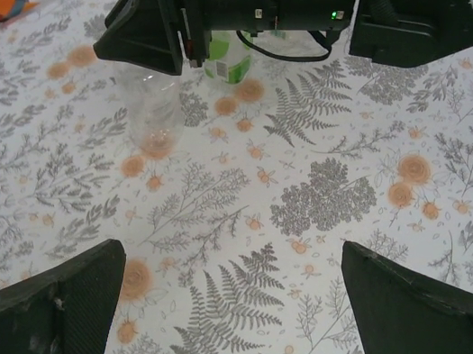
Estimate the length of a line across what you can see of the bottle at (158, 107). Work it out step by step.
Real span ≈ 7.2 cm
Edges: (128, 111), (181, 105)
Apparent span = √((181 − 128)² + (111 − 105)²) = 53 px
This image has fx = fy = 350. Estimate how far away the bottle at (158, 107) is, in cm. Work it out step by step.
Depth = focal length × real span / apparent span = 350 × 7.2 / 53 = 47.5 cm
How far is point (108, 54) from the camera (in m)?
0.30
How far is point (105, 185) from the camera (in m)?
0.44
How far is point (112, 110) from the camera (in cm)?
48.0
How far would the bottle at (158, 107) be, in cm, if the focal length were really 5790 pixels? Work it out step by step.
Depth = focal length × real span / apparent span = 5790 × 7.2 / 53 = 786.6 cm
